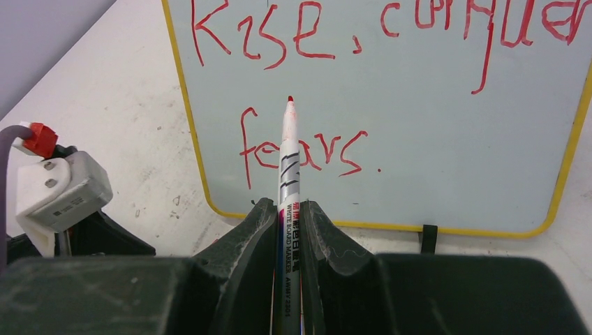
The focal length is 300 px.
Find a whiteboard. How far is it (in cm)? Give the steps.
Position in the image: (440, 88)
Edge pixels: (188, 118), (583, 118)
Size in the image = 583 − 188 = 395 px
Actual size ≈ 34.7 cm
Depth = focal length × actual size / size in the image = 300 × 34.7 / 395 = 26.4 cm
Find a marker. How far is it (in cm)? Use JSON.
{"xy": [286, 286], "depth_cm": 10.9}
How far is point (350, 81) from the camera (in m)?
0.264
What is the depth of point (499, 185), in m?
0.268
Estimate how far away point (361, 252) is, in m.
0.080
